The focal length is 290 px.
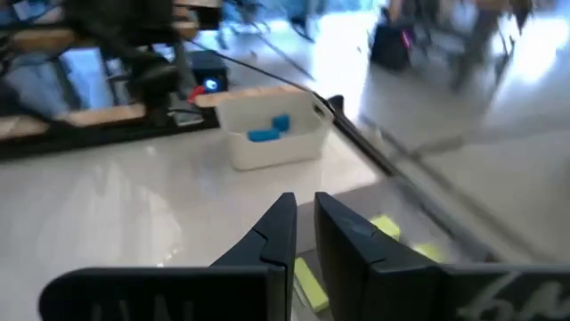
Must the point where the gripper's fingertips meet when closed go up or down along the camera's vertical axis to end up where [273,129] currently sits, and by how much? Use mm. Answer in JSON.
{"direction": "up", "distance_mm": 81}

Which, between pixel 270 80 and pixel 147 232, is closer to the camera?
pixel 147 232

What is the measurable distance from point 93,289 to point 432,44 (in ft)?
13.213

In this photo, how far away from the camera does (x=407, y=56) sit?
328.2 cm

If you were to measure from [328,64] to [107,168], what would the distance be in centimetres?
346.7

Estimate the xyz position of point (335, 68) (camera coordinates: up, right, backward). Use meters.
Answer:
(1.131, 0.636, -3.552)

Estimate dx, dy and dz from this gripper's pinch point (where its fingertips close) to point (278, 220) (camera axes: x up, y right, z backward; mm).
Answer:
(2, -12, 28)

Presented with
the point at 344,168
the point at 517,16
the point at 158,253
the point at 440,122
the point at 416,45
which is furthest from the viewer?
the point at 416,45

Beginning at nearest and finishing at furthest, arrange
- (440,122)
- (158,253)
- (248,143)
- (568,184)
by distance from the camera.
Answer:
(158,253) < (248,143) < (568,184) < (440,122)

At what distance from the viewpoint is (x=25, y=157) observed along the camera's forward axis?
0.539 m

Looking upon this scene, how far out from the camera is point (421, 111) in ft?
8.658

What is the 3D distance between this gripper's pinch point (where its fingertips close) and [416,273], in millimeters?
66

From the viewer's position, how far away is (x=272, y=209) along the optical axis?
89 millimetres

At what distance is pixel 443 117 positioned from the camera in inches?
100.10

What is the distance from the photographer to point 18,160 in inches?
21.04

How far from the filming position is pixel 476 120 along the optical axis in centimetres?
247.8

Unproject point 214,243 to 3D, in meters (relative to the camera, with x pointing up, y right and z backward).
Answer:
(-0.111, -0.093, -0.388)

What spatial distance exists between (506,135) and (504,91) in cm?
96.1

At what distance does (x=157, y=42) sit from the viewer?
0.480 meters

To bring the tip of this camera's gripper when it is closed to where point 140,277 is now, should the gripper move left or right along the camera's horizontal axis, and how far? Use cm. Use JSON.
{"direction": "left", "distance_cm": 2.7}

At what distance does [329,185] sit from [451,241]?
0.670ft

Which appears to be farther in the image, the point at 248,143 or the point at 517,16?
the point at 517,16

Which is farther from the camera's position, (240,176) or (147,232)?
(240,176)

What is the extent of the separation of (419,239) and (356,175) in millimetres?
166

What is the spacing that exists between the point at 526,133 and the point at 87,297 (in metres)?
3.023

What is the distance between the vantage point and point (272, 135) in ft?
1.882

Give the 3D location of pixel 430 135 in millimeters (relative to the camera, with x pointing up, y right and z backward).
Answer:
(202, 1167, -2289)
